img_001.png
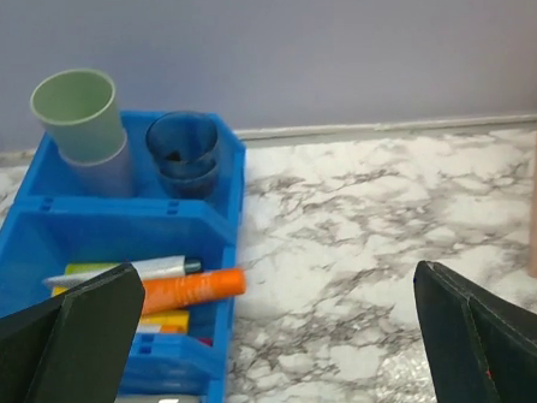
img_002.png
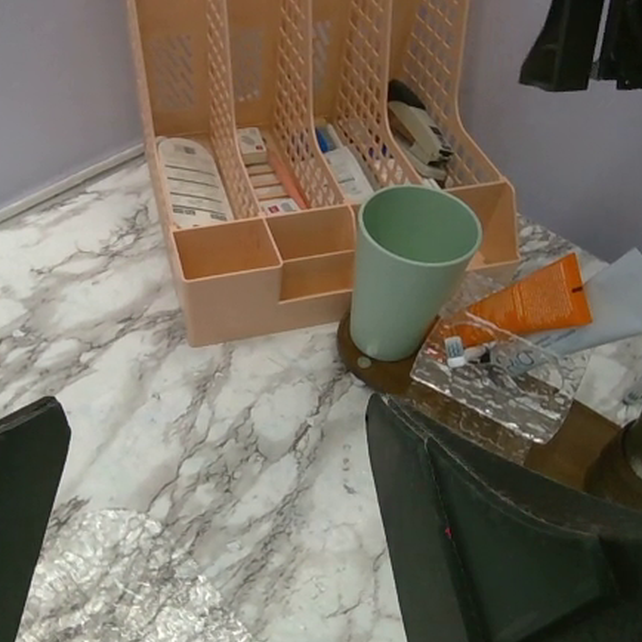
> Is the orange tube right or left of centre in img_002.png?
right
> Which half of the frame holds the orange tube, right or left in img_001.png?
left
